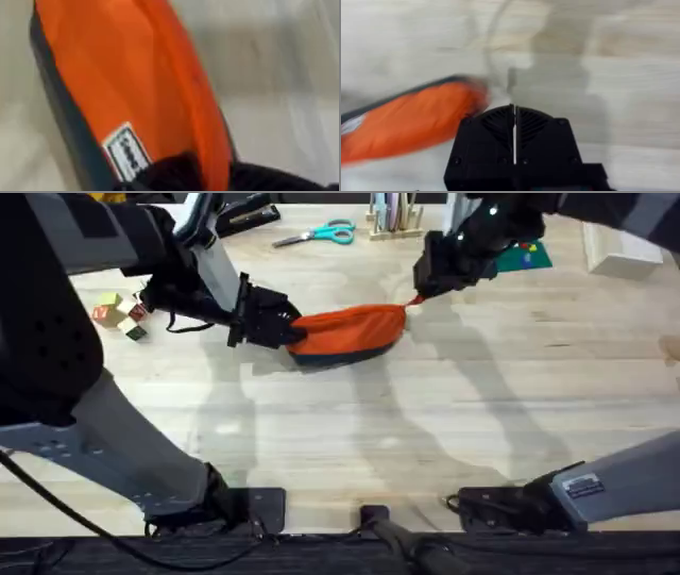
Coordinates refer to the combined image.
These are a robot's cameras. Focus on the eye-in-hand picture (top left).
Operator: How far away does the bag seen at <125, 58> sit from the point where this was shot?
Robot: 211 mm
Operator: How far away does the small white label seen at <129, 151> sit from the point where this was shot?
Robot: 207 mm
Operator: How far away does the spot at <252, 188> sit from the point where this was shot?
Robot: 172 mm
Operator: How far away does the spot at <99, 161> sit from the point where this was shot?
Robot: 218 mm
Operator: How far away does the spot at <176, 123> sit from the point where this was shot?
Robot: 196 mm
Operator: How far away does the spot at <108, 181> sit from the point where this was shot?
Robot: 214 mm
